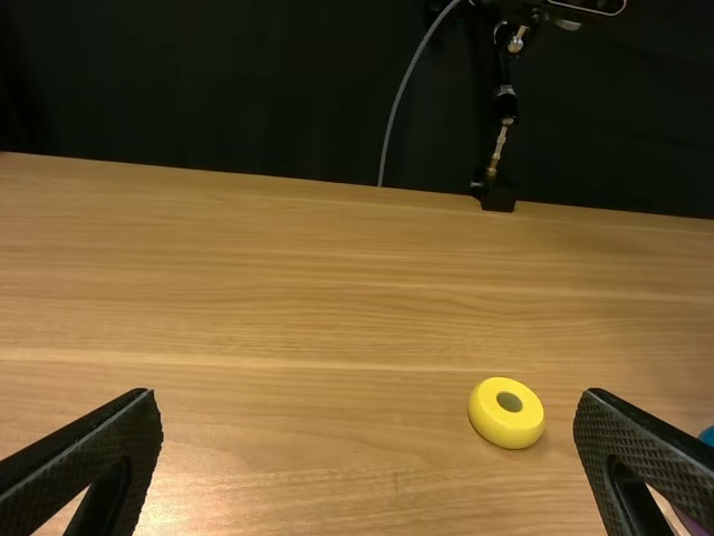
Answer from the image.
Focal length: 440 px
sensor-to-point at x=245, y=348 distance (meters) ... 0.32
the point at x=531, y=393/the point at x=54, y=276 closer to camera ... point at x=531, y=393
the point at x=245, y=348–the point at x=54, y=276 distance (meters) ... 0.18
